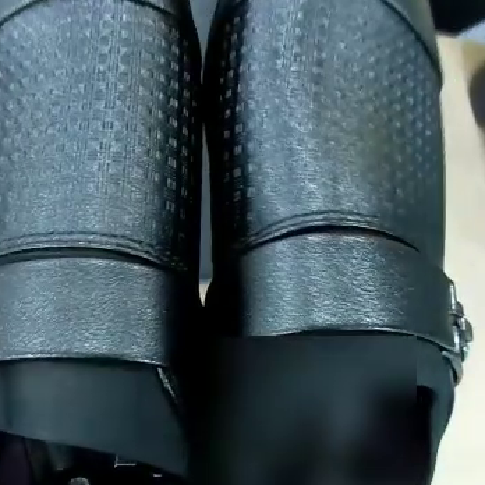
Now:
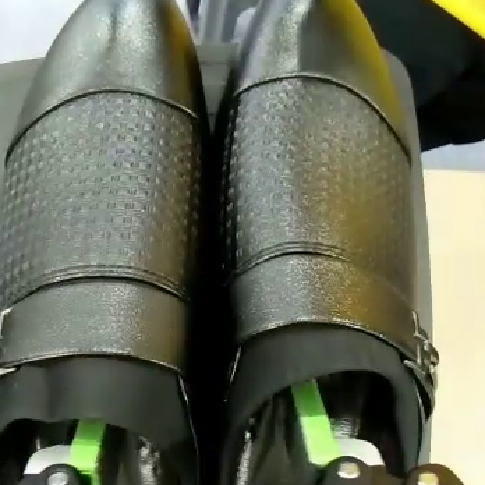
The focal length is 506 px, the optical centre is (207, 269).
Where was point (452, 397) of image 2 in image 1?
hidden
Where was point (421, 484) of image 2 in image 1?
on the gripper
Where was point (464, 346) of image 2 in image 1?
hidden
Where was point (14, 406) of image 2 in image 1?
on the gripper
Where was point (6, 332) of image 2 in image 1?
on the gripper
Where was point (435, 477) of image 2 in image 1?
on the gripper
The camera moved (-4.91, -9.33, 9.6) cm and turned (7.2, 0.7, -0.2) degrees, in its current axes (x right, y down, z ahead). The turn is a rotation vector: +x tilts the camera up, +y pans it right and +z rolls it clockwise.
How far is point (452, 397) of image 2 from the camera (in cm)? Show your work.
Same point in image 1: hidden, so can't triangulate
Estimated depth ≈ 30.3 cm
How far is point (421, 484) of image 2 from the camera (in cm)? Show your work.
Same point in image 1: it moves with the camera, so can't triangulate
Estimated depth ≈ 9.0 cm
